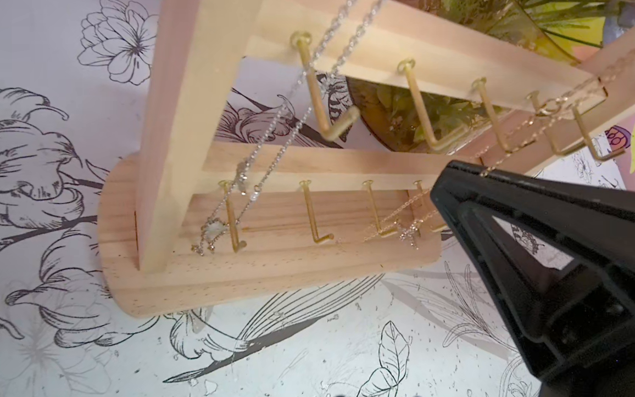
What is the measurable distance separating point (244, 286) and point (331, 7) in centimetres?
17.4

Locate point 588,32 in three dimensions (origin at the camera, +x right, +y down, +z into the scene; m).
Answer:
(0.178, -0.103, 0.218)

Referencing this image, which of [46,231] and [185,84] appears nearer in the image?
[185,84]

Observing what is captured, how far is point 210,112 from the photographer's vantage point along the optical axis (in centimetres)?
10.9

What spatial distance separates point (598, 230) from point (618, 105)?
0.123 metres

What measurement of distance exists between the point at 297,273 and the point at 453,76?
16.4 centimetres

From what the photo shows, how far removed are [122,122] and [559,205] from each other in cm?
25.2

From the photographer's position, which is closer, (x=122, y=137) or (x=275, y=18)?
(x=275, y=18)

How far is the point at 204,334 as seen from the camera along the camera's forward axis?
231mm

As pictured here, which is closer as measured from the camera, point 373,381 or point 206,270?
point 206,270

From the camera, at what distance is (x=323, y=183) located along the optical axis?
200 mm

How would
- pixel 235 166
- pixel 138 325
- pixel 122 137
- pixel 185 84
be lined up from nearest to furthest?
pixel 185 84 < pixel 235 166 < pixel 138 325 < pixel 122 137

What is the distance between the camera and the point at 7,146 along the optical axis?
23.0cm

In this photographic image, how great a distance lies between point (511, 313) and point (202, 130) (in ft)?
0.408

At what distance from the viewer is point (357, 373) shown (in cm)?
25.8

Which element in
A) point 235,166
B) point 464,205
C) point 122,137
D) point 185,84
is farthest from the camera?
point 122,137

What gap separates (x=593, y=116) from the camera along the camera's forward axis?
18.7cm

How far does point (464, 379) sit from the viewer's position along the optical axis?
0.294 metres

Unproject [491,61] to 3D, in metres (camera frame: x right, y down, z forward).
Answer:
(0.068, -0.050, 0.135)

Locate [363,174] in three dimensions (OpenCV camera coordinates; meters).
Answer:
(0.027, -0.012, 0.205)

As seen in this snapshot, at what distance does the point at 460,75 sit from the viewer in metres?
0.136

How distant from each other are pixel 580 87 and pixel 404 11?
4.61 inches

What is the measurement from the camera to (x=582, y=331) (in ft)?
0.358
